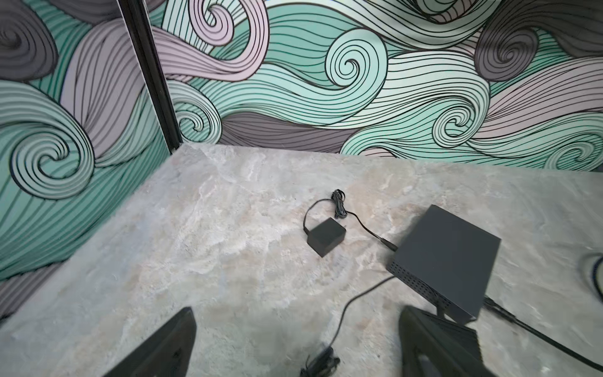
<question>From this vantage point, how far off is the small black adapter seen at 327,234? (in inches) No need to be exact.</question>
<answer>Close to 12 inches.</answer>
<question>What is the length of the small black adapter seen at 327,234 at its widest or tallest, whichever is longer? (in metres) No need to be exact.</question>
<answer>close to 0.05 metres</answer>
